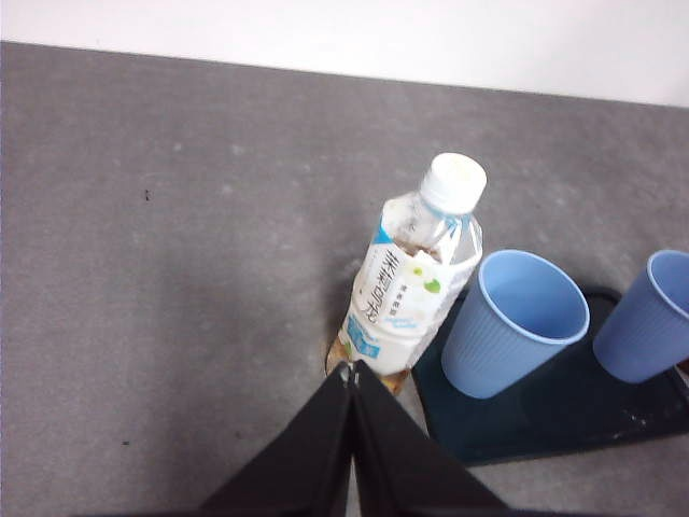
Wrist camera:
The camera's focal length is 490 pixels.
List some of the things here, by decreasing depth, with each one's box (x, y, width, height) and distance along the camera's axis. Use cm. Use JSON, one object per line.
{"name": "black tray", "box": [412, 288, 277, 177], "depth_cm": 42.1}
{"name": "blue plastic cup", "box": [593, 250, 96, 133], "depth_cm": 40.5}
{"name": "blue plastic cup", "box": [441, 250, 149, 149], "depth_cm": 39.7}
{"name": "plastic bottle", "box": [332, 153, 155, 227], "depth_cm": 26.2}

